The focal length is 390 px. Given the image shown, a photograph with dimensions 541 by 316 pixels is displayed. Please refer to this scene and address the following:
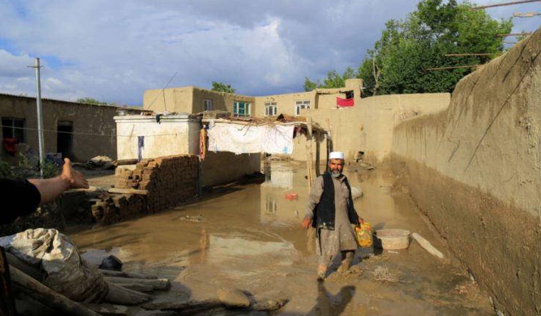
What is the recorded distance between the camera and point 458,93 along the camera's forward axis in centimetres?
697

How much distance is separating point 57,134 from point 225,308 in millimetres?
17061

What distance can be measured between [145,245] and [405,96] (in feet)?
60.0

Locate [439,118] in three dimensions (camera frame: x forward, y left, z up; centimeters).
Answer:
(856, -369, 86)

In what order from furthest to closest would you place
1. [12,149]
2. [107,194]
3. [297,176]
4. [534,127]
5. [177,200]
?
[297,176], [12,149], [177,200], [107,194], [534,127]

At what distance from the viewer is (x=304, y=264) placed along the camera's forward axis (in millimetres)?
6390

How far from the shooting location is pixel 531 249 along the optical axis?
3.43 meters

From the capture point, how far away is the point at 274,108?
117 feet

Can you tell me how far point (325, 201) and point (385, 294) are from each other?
1408 millimetres

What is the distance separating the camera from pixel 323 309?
4.62m

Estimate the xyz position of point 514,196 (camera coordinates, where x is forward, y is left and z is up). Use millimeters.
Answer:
(3858, -2407, -381)

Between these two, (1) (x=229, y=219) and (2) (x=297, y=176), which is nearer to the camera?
(1) (x=229, y=219)

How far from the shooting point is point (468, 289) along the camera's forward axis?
498cm

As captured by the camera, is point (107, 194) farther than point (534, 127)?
Yes

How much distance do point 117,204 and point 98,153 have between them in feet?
40.2

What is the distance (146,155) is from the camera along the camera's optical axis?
1259cm

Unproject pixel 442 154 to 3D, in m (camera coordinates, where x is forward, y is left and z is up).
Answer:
(7.89, -3.45, 0.07)

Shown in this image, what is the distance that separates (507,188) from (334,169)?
2130 millimetres

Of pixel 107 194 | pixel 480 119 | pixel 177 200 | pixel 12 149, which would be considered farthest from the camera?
pixel 12 149

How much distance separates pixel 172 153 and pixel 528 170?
10.5 metres

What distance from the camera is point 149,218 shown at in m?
9.58

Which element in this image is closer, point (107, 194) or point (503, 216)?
point (503, 216)

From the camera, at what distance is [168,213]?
10.2 m
